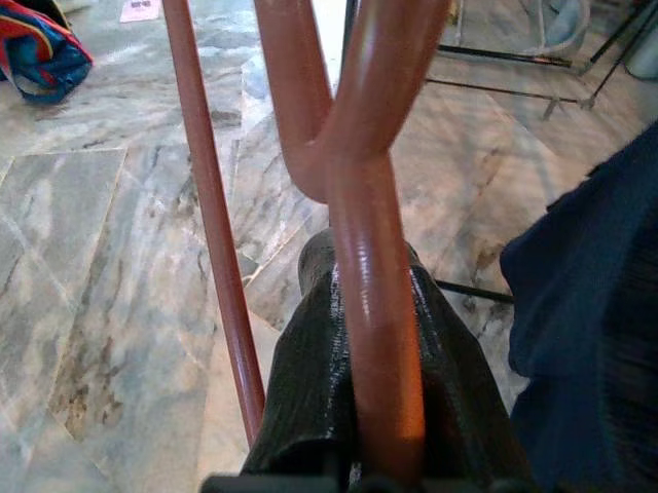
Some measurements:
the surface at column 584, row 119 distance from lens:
1064 mm
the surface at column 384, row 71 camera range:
62 mm
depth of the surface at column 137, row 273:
912 mm
